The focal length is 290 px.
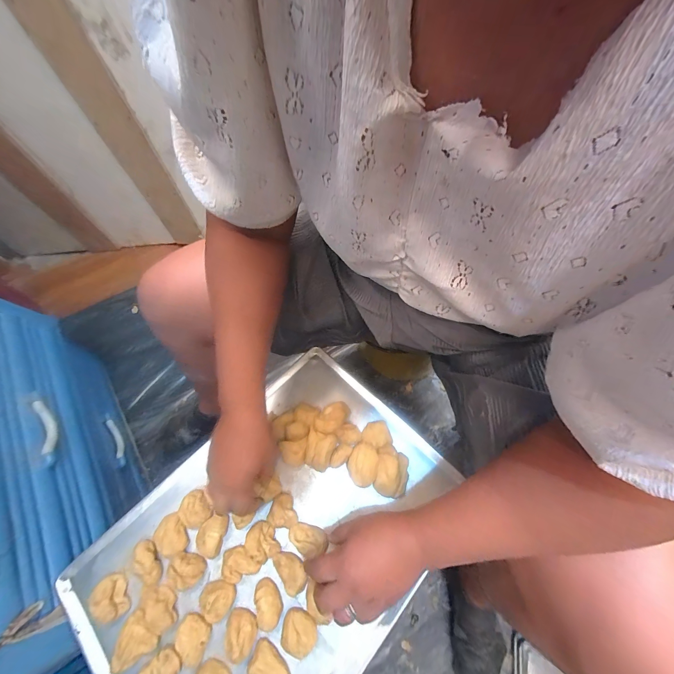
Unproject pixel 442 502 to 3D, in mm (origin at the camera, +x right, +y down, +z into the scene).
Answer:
(107, 167, 293)

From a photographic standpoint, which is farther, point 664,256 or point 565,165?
point 664,256

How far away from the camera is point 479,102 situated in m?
0.147

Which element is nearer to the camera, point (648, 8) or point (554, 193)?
point (648, 8)

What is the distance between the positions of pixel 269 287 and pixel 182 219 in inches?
28.90

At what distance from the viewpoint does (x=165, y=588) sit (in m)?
0.362

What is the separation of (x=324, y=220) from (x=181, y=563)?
16.99 inches

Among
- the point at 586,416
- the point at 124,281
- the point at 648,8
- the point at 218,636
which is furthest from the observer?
the point at 124,281

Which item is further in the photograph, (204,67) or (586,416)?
(586,416)

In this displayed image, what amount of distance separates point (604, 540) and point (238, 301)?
37.6cm

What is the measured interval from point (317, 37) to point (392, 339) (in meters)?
0.309

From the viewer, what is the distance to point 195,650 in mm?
324

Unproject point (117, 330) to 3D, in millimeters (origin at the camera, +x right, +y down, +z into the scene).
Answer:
(-672, -19, 886)

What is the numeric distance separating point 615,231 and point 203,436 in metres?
0.847

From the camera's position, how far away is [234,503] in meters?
0.323

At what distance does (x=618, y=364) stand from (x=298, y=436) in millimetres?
370

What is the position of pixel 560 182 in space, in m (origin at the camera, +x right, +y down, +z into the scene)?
(0.098, -0.068, 0.127)

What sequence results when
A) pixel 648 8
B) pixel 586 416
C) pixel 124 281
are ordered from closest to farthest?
pixel 648 8, pixel 586 416, pixel 124 281

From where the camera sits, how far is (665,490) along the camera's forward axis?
0.512 feet

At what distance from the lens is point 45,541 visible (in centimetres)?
37.6

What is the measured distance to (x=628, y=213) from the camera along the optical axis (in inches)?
5.26

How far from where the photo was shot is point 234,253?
1.025 feet

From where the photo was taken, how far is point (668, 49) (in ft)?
0.301
